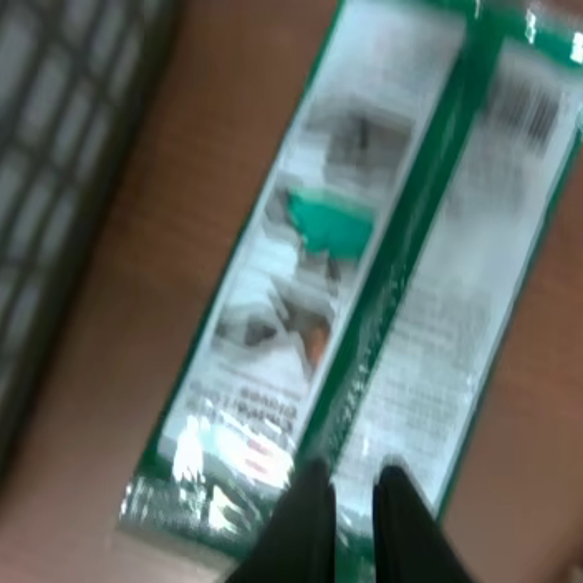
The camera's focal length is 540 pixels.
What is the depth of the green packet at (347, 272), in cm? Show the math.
True size ≈ 13.2 cm
Opposite edges: (242, 233), (504, 331)
Size in pixels = √((504 − 242)² + (331 − 233)²) = 280 px
Depth = focal length × true size / size in pixels = 540 × 13.2 / 280 = 25.5 cm
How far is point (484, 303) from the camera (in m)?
0.251
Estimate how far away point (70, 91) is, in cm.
18.8
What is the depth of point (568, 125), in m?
0.263
